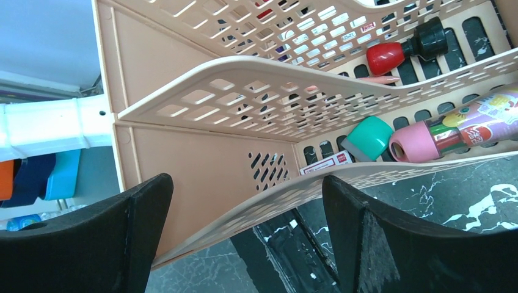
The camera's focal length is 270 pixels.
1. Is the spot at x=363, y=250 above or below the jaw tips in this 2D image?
below
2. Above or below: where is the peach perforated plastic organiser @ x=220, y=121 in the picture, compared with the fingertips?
above
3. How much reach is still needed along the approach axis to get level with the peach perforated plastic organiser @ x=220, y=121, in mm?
67 mm
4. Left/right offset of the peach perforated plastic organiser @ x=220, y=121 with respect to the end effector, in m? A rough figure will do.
0.02 m to the left
